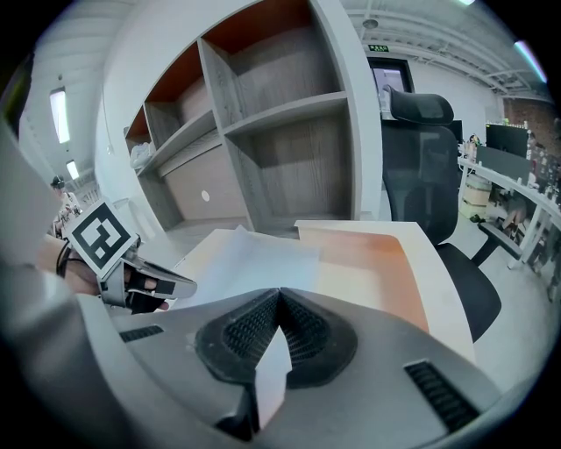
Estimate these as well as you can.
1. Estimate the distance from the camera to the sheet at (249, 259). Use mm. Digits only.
282
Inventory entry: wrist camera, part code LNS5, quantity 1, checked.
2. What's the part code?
LNS5
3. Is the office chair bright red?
No, the office chair is black.
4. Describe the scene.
A wide-angle view from a gripper shows a table with a pale sheet and an orange sheet on it, in front of an empty-looking shelving unit. A black office chair stands to the right, with a cluttered desk beyond it. On the left, a hand is near another gripper device carrying a black-and-white square marker.
